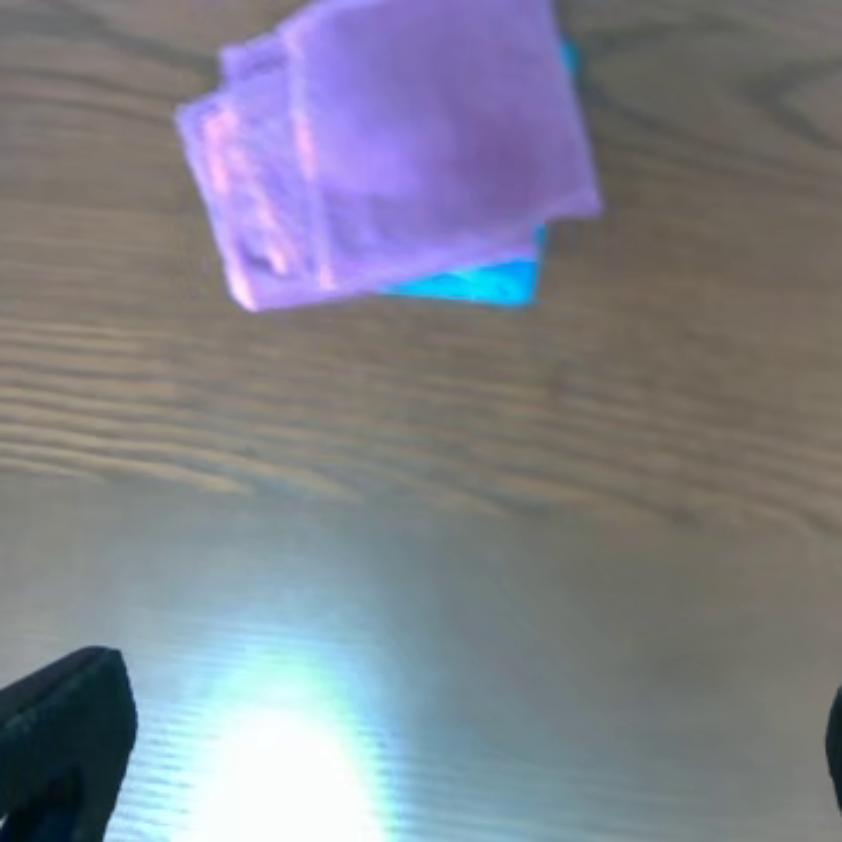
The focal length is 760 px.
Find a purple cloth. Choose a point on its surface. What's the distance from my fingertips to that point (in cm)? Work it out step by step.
Where the fingertips would meet: at (468, 692), depth ~ 9.5 cm
Purple cloth: at (403, 141), depth ~ 32.7 cm
Forward = object depth - fingertip depth = 32.7 - 9.5 = 23.2 cm
Right of the fingertips ~ -3.0 cm
Down from the fingertips ~ -15.5 cm
Straight-line distance = sqrt(forward**2 + right**2 + down**2) = sqrt(23.2**2 + (-3.0)**2 + (-15.5)**2) = 28.1 cm
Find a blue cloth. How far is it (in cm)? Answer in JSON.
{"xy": [471, 288], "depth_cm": 40.0}
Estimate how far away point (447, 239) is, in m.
0.34
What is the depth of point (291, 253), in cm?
35.4
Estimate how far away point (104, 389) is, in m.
0.40
